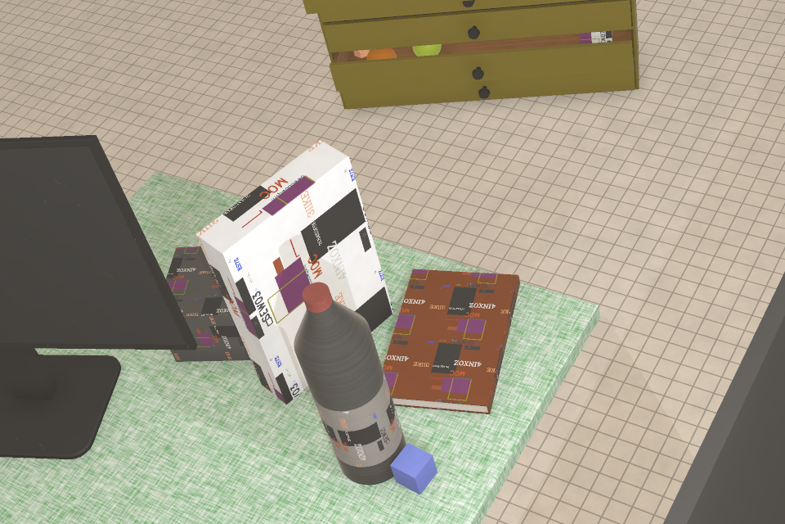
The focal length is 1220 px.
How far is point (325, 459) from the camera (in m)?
1.542
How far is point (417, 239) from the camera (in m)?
2.684
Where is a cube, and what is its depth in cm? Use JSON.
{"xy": [414, 468], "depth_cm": 146.3}
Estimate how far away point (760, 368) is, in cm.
125.3
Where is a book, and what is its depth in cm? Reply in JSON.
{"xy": [450, 340], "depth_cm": 161.3}
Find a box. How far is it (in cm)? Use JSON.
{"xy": [293, 254], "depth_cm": 148.8}
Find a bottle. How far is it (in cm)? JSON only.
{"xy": [348, 387], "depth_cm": 136.3}
